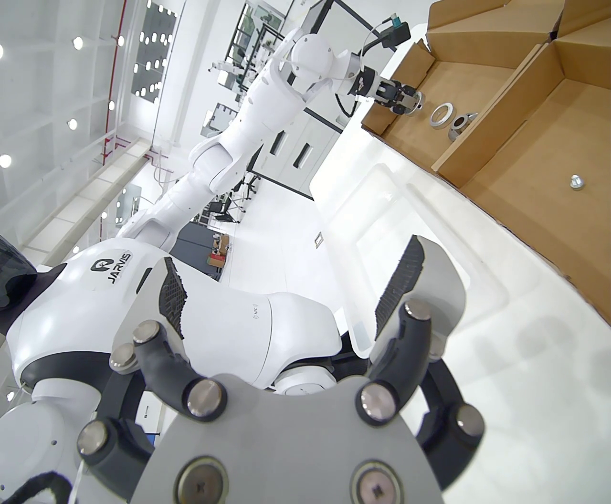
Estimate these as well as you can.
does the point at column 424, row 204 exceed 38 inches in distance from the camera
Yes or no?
No.
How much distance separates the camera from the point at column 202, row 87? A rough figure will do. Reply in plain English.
From the lens, the point at column 202, row 87 is about 198 inches away.
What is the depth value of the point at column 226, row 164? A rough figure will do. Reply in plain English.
The distance between the lens and the point at column 226, row 164 is 20 inches.
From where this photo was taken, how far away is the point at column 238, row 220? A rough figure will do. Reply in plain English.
The camera is separated from the point at column 238, row 220 by 206 inches.
